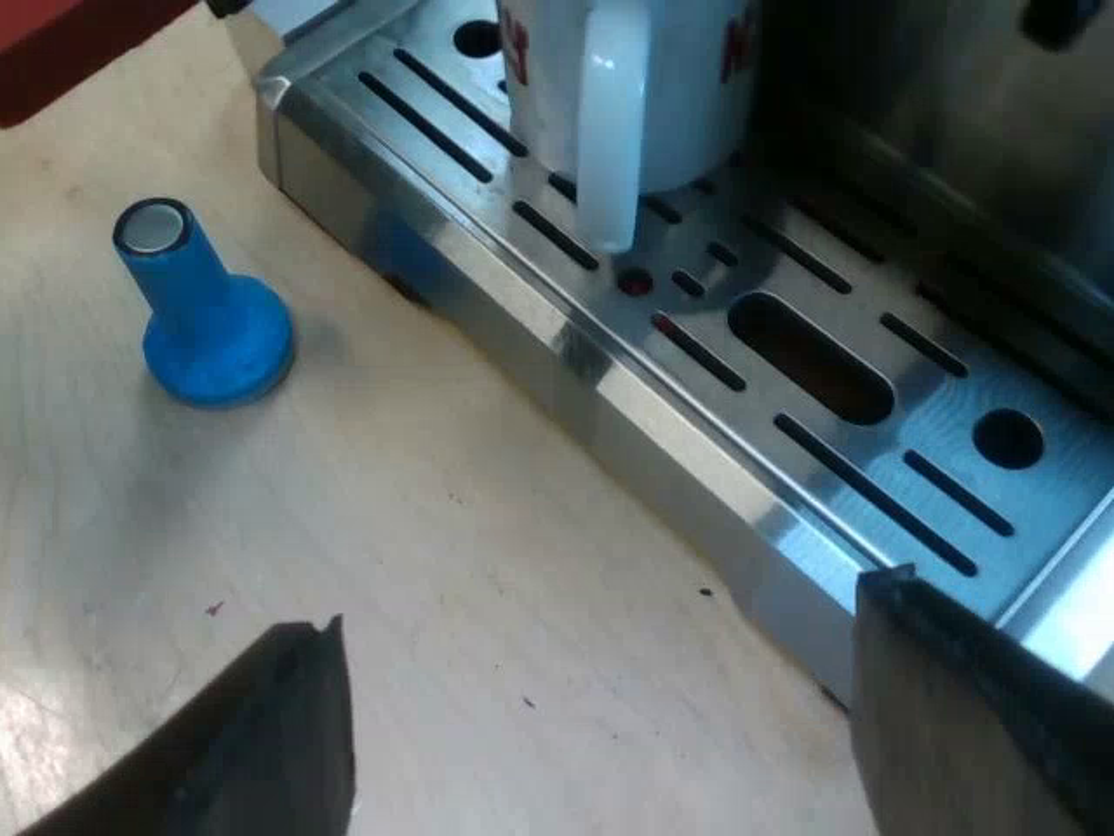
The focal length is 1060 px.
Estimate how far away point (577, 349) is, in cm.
32.1
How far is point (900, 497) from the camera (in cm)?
29.2
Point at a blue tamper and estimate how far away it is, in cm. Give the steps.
Location: (202, 312)
Opposite edges: (113, 237), (270, 388)
Size in pixels = sqrt((270 - 113)^2 + (388 - 237)^2) = 218 px
True size ≈ 7.2 cm
Depth = focal length * true size / size in pixels = 1060 * 7.2 / 218 = 35.0 cm
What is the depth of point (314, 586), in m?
0.344
